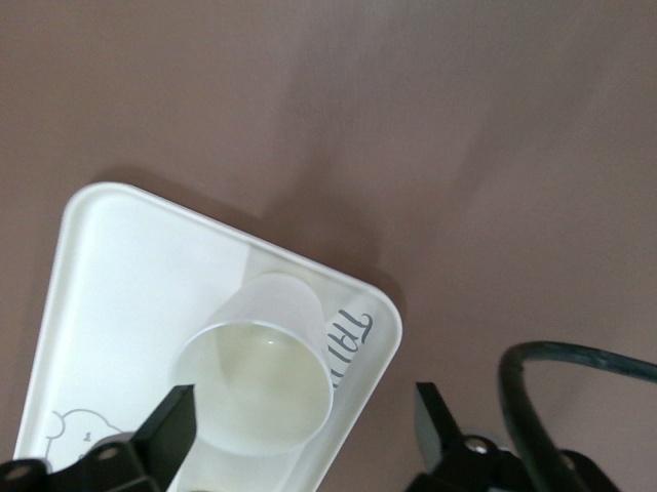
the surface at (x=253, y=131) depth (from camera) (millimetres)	230
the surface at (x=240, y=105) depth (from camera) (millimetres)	225
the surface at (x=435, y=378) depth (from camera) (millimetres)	278
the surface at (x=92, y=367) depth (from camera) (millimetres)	279
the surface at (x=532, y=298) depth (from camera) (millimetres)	257
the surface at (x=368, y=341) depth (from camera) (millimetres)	262
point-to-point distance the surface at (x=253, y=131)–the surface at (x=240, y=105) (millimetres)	16
